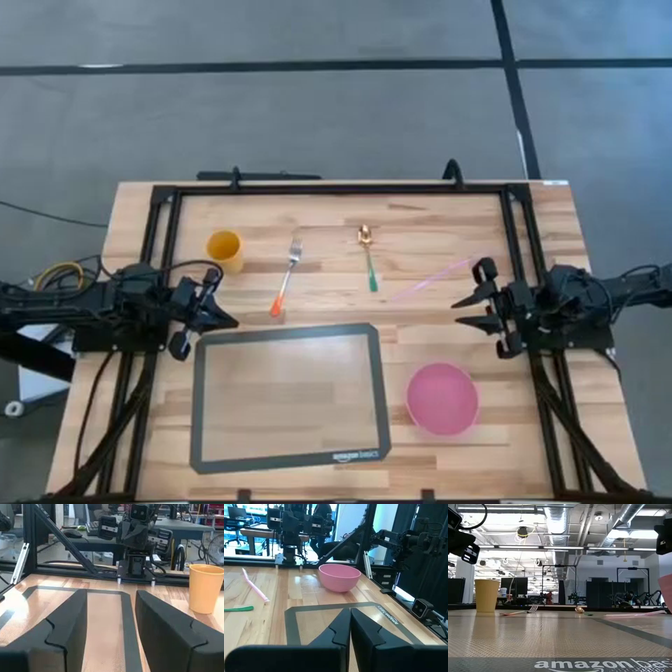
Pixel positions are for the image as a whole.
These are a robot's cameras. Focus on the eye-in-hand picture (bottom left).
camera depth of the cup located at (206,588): 53.2 cm
